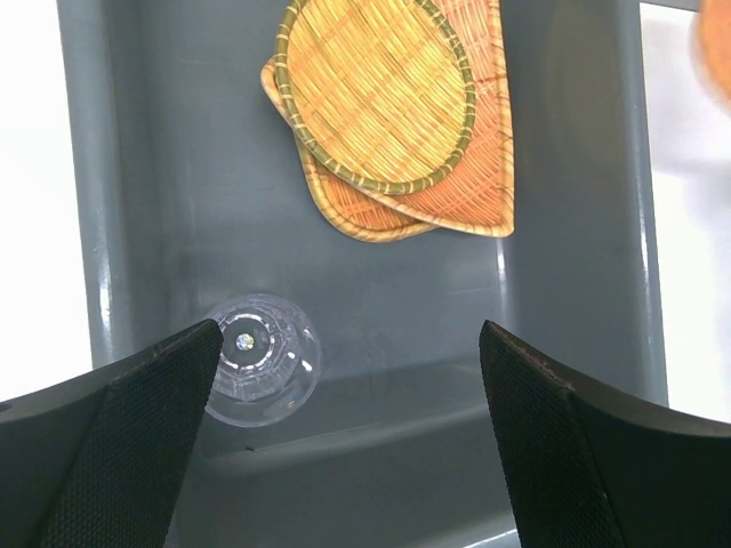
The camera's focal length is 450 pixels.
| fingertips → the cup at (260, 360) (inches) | 8.9 |
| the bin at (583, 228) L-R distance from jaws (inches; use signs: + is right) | +7.3 |
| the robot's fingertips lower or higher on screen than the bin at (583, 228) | lower |
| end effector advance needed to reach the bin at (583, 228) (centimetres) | 18.8 |
